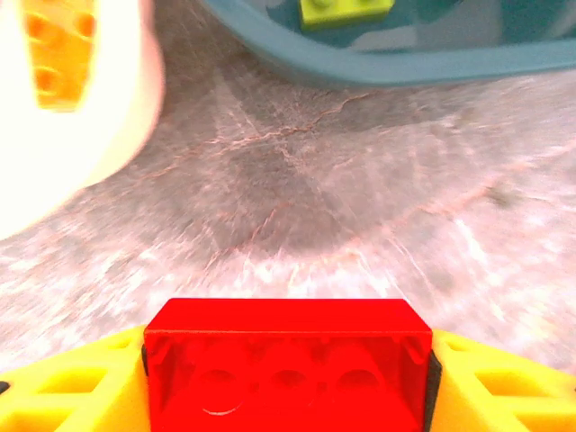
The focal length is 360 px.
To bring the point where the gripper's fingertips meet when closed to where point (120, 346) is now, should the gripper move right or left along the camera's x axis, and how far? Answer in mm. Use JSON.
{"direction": "left", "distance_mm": 38}

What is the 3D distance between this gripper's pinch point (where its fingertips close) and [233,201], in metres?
0.07

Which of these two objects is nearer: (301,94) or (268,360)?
(268,360)

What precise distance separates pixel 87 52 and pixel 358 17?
93 mm

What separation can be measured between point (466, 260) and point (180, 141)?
12.7 centimetres

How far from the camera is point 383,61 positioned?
0.231 feet

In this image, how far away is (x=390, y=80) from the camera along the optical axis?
0.234ft

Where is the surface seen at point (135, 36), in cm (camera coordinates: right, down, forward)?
(-2.9, -3.5, 6.9)

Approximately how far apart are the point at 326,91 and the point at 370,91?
1.7 centimetres

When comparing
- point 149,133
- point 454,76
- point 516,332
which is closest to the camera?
point 454,76

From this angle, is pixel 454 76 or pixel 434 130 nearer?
pixel 454 76

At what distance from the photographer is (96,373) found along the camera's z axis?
0.07m

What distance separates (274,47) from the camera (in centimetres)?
7.0

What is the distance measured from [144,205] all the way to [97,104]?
71 millimetres

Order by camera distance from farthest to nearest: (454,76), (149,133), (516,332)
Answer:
(516,332)
(149,133)
(454,76)

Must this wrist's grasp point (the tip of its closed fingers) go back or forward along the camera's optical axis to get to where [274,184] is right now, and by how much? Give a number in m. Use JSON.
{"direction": "forward", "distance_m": 0.046}

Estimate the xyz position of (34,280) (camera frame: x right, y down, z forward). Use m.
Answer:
(-0.099, 0.025, 0.140)

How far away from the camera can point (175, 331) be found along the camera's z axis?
0.07m

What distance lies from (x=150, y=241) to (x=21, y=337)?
0.221ft

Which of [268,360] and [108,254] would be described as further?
[108,254]

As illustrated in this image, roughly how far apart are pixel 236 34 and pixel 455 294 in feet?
0.44

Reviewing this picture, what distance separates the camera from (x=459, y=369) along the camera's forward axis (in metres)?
0.07

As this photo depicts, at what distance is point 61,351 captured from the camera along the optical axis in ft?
0.47

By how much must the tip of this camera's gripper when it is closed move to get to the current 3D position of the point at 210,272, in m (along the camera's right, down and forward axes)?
(-0.031, -0.012, 0.050)

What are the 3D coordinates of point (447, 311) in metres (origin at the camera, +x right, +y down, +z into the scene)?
(0.071, 0.041, 0.151)

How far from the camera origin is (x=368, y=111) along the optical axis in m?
0.14

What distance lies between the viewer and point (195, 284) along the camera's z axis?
14.4 cm
